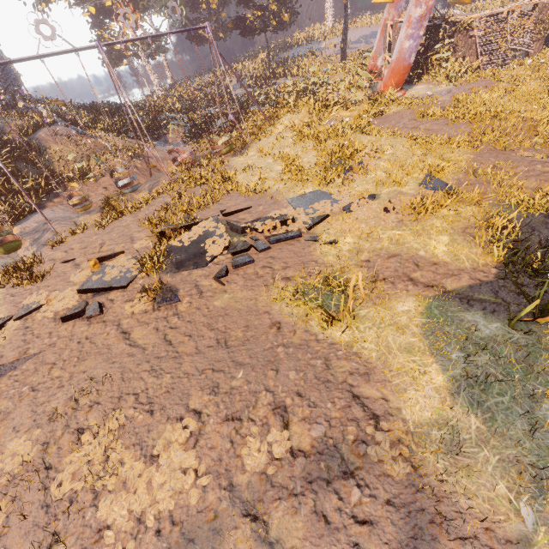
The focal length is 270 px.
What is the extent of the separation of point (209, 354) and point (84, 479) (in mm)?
2537

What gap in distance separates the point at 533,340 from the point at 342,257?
3996mm

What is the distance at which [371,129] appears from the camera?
13.9m

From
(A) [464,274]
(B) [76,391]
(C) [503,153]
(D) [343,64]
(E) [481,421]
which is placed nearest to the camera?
(E) [481,421]

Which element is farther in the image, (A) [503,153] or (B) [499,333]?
(A) [503,153]

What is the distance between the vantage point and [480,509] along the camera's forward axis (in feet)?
9.86

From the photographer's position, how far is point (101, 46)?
40.4ft

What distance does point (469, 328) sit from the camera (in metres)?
4.66

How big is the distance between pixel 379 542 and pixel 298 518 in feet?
2.93

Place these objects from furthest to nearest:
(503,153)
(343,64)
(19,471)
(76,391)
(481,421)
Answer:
(343,64)
(503,153)
(76,391)
(19,471)
(481,421)

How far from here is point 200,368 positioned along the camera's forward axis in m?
5.19

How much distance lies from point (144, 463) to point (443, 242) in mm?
7375

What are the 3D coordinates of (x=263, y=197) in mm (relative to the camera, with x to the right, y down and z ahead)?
(-435, -3118, 11148)

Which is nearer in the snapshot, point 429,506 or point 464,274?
point 429,506

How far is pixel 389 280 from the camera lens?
20.0ft

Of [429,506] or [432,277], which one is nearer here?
[429,506]

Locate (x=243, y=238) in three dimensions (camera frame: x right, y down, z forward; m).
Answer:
(-1.02, -1.16, 8.94)

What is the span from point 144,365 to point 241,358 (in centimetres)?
194

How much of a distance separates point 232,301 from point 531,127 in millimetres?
13433

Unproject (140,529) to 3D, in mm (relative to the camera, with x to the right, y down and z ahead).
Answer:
(-1681, 3196, 3438)

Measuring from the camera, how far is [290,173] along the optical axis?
11.9 m

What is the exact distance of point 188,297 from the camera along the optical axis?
286 inches

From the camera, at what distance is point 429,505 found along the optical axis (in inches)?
123
